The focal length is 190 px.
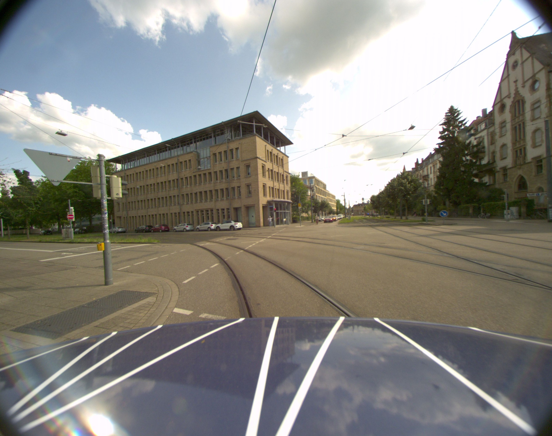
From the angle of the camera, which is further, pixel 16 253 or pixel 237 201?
pixel 237 201

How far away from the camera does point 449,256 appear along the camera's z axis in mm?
6894

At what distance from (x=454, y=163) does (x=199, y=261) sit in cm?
4621

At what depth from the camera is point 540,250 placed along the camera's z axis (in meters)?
7.13

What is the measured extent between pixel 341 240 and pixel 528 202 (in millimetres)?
25714

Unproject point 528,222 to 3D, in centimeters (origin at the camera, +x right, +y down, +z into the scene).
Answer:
(2562, 20, 1977)

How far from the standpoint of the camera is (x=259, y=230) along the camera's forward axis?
87.9 feet

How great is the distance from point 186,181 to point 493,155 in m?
56.0

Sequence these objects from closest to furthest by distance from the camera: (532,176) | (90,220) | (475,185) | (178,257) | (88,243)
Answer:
(178,257) < (88,243) < (532,176) < (475,185) < (90,220)

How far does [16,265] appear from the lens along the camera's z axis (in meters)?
9.32

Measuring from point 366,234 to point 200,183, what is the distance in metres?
31.7

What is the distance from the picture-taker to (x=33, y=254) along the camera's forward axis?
1345 cm

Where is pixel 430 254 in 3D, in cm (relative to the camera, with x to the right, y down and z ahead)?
(572, 128, 722)

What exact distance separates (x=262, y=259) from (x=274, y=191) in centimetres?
2900

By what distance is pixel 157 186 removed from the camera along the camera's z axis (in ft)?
138

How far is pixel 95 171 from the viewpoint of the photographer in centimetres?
478

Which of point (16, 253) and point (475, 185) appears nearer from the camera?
point (16, 253)

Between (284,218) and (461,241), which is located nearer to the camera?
(461,241)

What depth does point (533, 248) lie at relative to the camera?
294 inches

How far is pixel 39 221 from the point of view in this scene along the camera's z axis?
71857 mm

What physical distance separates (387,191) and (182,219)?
4215 centimetres

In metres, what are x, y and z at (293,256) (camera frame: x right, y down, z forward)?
(0.71, 1.49, 8.08)

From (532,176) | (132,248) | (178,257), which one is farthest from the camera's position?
(532,176)
